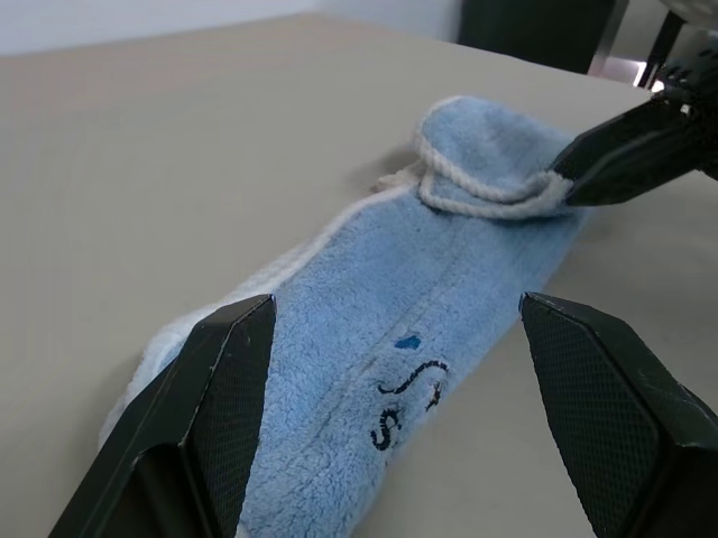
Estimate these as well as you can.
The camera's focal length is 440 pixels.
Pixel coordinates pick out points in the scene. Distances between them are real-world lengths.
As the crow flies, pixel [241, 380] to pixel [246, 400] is 0.5 cm.
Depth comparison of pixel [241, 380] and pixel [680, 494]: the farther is pixel [241, 380].
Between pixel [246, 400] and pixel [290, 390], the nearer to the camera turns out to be pixel [246, 400].
